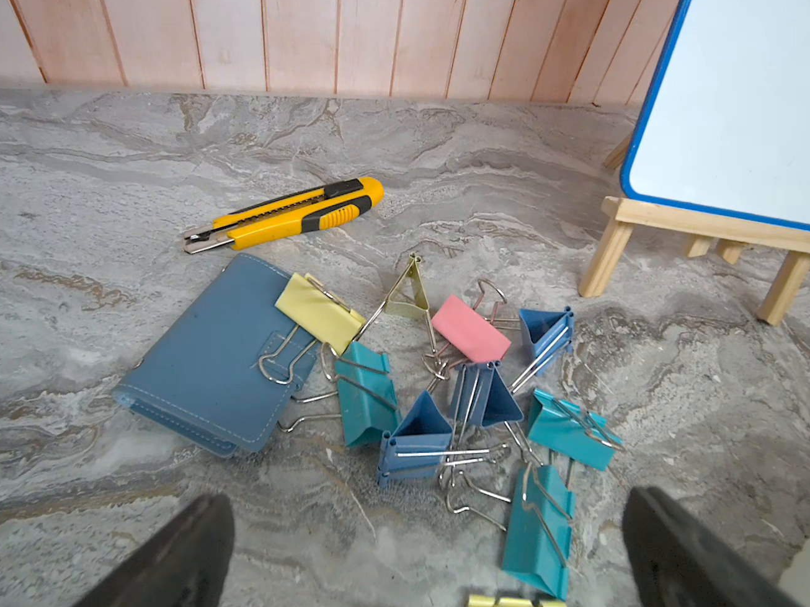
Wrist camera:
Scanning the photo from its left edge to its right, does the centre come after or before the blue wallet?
After.
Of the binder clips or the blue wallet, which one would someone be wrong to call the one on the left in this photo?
The binder clips.
